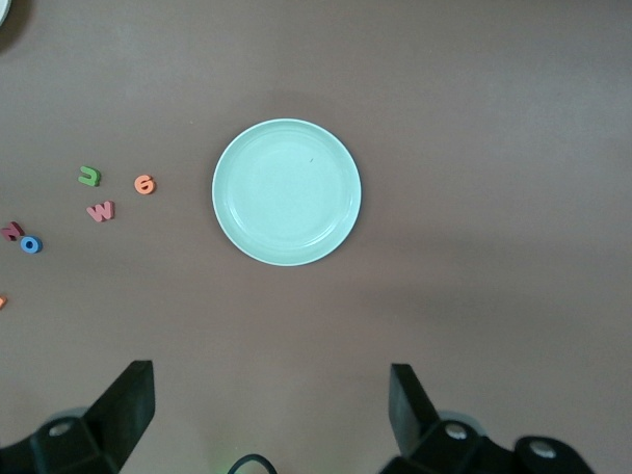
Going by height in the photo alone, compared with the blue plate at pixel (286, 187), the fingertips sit lower.
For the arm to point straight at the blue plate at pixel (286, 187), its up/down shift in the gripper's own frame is 0.07 m up.
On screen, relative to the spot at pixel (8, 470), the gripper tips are higher.
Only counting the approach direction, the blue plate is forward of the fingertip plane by 0.40 m.
